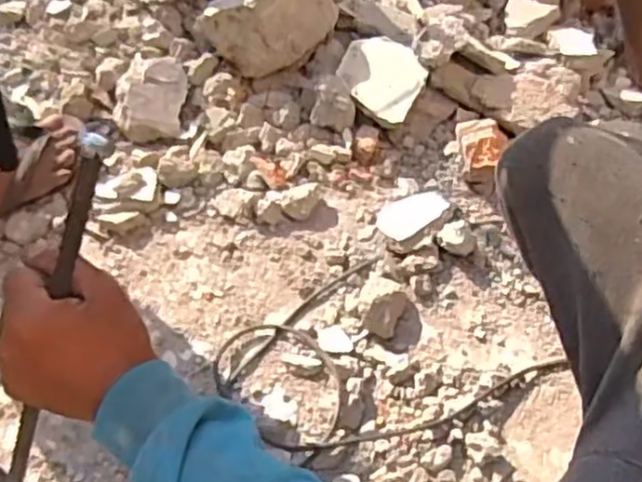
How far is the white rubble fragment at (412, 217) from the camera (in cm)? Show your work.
Endpoints: (379, 231), (446, 199)
True size ≈ 10.3 cm
Size in pixels = √((446 − 379)² + (231 − 199)²) = 74 px
Focal length ≈ 710 px
Distance from the camera = focal length × true size ÷ size in pixels = 710 × 10.3 ÷ 74 = 98.8 cm
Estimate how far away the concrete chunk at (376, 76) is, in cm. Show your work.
Endpoints: (343, 54), (417, 98)
True size ≈ 12.9 cm
Size in pixels = √((417 − 343)² + (98 − 54)²) = 86 px
Distance from the camera = focal length × true size ÷ size in pixels = 710 × 12.9 ÷ 86 = 106.5 cm
